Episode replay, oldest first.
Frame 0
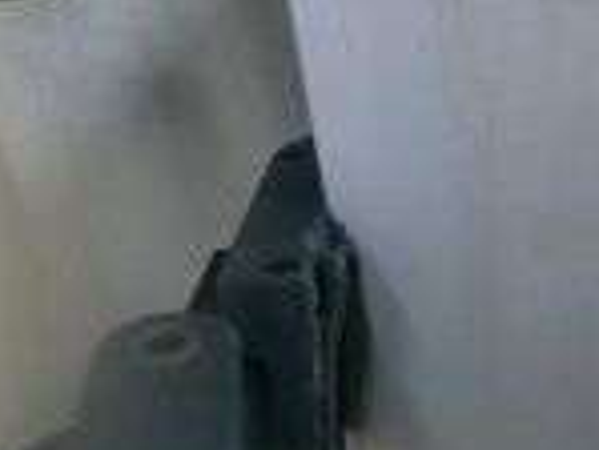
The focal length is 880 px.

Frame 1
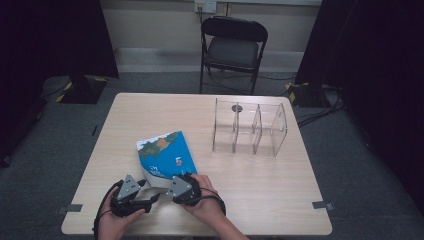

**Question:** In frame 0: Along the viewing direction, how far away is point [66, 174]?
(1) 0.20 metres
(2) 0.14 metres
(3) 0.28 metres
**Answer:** 2

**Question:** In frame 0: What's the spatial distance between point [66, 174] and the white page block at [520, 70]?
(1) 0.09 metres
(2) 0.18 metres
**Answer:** 1

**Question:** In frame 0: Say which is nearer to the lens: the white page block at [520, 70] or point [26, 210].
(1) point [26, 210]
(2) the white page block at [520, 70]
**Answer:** 2

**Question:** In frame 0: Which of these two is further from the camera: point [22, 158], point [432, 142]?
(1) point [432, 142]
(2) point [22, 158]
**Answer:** 2

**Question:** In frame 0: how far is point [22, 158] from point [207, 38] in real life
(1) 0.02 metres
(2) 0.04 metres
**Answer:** 2

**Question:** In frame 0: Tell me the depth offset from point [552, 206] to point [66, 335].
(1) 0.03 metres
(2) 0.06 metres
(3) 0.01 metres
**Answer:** 2

